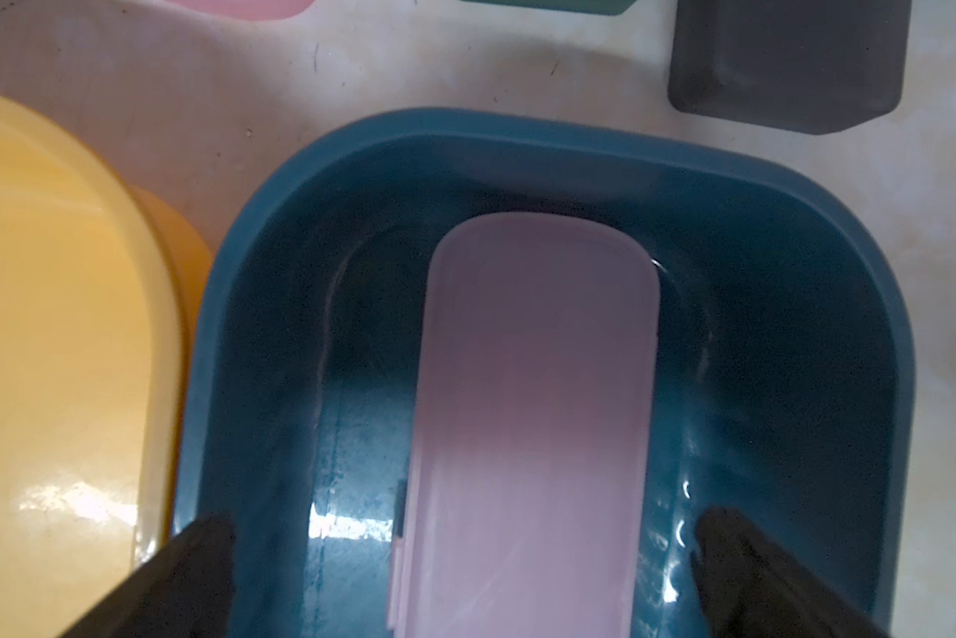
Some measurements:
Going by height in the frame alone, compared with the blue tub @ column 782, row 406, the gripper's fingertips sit lower.
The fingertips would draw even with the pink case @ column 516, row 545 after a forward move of 1.8 inches.
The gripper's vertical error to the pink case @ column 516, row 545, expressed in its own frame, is 2.2 inches down.
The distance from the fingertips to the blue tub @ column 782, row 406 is 4.5 inches.
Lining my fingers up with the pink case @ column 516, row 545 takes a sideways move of 0.5 inches to the right.
